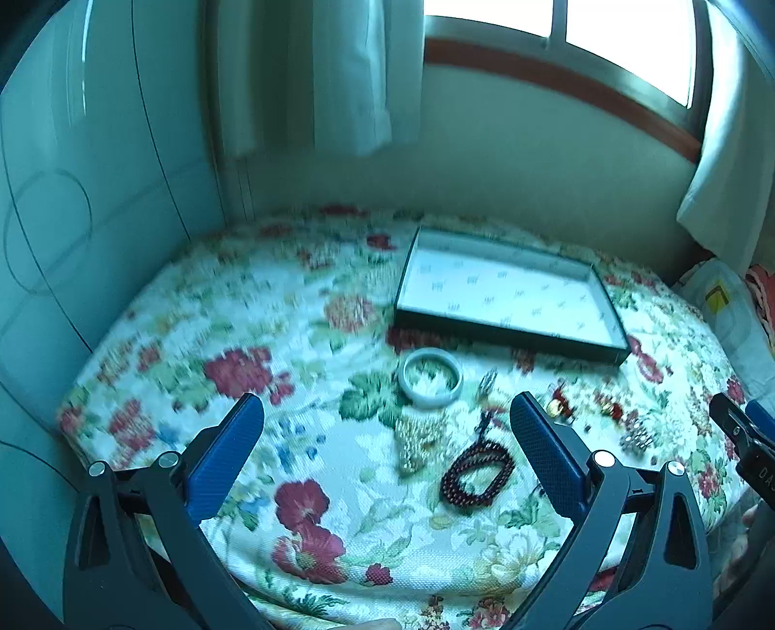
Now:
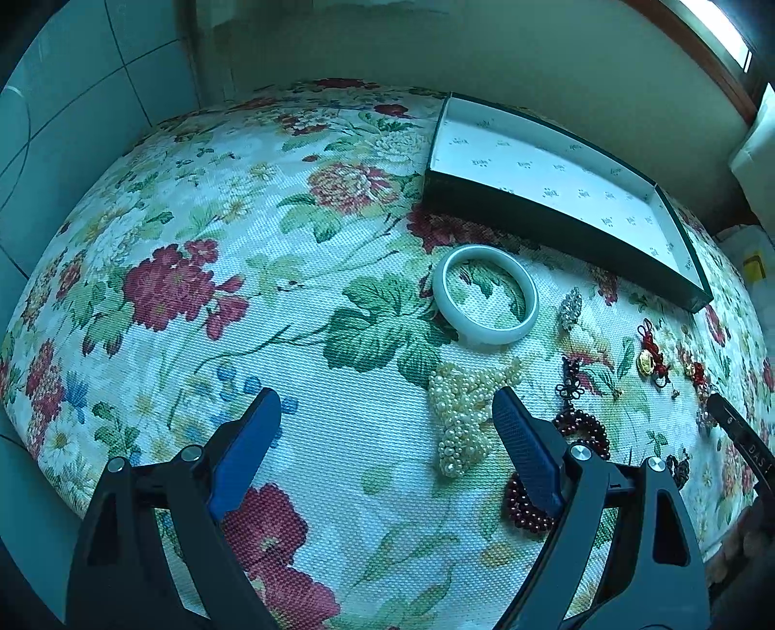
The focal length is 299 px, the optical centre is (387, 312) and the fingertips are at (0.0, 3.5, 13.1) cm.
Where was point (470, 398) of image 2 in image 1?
[417, 433]
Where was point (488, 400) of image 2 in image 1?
[429, 433]
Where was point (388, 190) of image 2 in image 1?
[374, 315]
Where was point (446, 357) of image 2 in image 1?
[405, 412]
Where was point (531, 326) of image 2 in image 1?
[458, 395]
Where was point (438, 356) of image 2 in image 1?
[400, 412]
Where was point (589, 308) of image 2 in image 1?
[506, 379]
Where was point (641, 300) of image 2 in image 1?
[557, 366]
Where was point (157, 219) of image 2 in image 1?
[221, 327]
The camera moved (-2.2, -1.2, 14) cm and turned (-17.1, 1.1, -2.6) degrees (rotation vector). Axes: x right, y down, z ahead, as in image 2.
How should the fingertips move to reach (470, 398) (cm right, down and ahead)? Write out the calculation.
In image 1: (417, 433)
Lens distortion: small
Without the rotation = (417, 433) rotated by (17.1, -1.1, 2.6) degrees = (406, 339)
Disparity in x = 406 - 470 = -64 px
Pixels from centre = 406 - 387 = 19 px
Depth = (focal length * move right - pixels from centre * move ahead) / disparity = (299 * (-2.2) - 19 * 14) / (-64) = (-657.8 - 266) / (-64) = -923.8 / (-64) = 14.4 cm
Right of the camera: about 4.2 cm
Down from the camera: about 4.4 cm
From the fingertips = (right, down, depth) - fingertips = (4.2, 4.4, 14.4) - (0.0, 3.5, 13.1) = (4.2, 0.9, 1.3) cm
Would the fingertips close on that exact spot? maybe
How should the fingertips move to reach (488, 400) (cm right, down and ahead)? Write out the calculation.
In image 1: (429, 433)
Lens distortion: small
Without the rotation = (429, 433) rotated by (17.1, -1.1, 2.6) degrees = (417, 339)
Disparity in x = 417 - 488 = -71 px
Pixels from centre = 417 - 387 = 30 px
Depth = (focal length * move right - pixels from centre * move ahead) / disparity = (299 * (-2.2) - 30 * 14) / (-71) = (-657.8 - 420) / (-71) = -1077.8 / (-71) = 15.2 cm
Right of the camera: about 5.6 cm
Down from the camera: about 4.8 cm
From the fingertips = (right, down, depth) - fingertips = (5.6, 4.8, 15.2) - (0.0, 3.5, 13.1) = (5.6, 1.3, 2.1) cm
Would the fingertips close on that exact spot? no
